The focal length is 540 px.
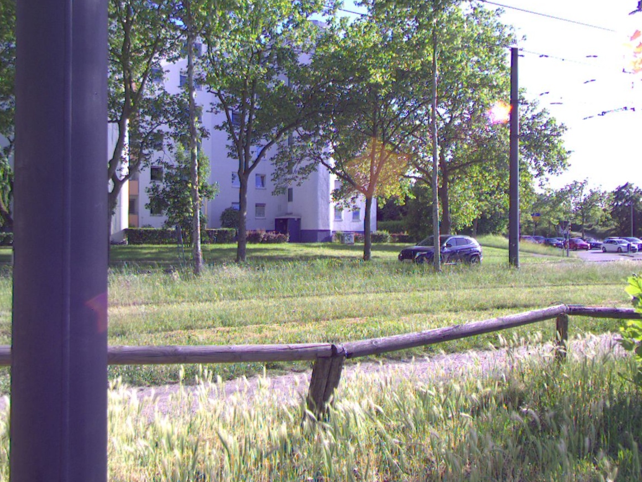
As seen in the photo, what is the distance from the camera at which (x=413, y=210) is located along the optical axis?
1929 inches

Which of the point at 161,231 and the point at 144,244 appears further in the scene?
the point at 161,231

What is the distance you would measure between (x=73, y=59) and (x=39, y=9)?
0.18 meters

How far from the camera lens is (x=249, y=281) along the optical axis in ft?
41.6

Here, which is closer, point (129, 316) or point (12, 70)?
point (12, 70)

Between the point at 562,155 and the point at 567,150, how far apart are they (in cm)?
50

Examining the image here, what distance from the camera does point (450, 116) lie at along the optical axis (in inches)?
1282

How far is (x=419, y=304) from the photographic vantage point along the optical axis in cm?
1013

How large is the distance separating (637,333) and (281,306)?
567cm

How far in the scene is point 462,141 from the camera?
124 feet

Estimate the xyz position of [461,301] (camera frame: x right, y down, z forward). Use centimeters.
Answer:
(266, 111, 1070)

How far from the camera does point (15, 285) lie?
1200 centimetres

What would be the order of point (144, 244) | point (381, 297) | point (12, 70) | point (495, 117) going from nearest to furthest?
point (12, 70) < point (381, 297) < point (495, 117) < point (144, 244)

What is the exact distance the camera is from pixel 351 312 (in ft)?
31.1

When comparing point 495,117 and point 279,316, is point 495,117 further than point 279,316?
Yes

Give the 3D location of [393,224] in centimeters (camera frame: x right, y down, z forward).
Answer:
(893, -195, 6863)

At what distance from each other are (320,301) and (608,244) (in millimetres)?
64554

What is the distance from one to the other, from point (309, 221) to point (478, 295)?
4049 centimetres

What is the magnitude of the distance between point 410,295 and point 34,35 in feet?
32.7

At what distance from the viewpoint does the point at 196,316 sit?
321 inches

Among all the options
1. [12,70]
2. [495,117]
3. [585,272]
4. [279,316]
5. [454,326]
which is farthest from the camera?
[495,117]

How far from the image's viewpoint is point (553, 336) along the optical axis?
25.4 ft

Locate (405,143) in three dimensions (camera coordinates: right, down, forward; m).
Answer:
(5.78, -6.46, 38.13)
